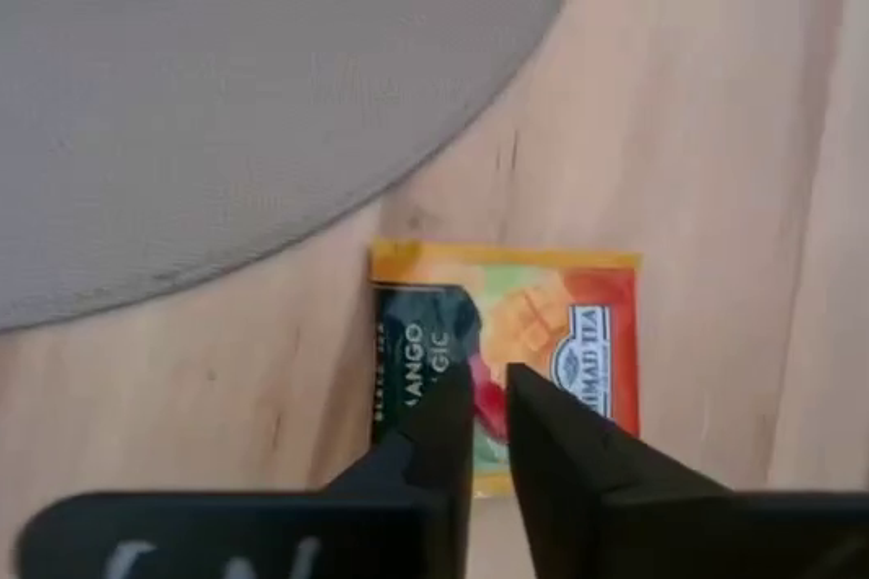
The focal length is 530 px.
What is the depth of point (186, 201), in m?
0.12
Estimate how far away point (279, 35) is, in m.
0.13
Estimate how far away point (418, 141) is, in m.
0.14
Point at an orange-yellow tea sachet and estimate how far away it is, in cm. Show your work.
Pixel: (488, 307)
Edges: (505, 248), (505, 493)
Apparent size = 493 - 248 = 245 px
Real size ≈ 6.3 cm
Depth = focal length * real size / apparent size = 530 * 6.3 / 245 = 13.6 cm
